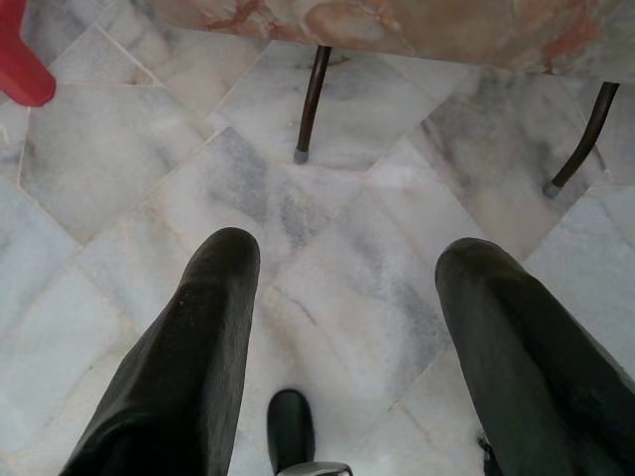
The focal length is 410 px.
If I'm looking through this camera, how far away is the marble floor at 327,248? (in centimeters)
Somewhere near 69.0 centimeters.
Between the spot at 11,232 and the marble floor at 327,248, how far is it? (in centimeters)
Around 53.7 centimeters.
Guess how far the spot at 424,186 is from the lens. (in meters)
That's 0.722 meters.
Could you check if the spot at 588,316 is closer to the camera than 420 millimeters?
no
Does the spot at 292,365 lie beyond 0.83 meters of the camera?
no
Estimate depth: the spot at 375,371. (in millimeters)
Roughly 648 millimeters.
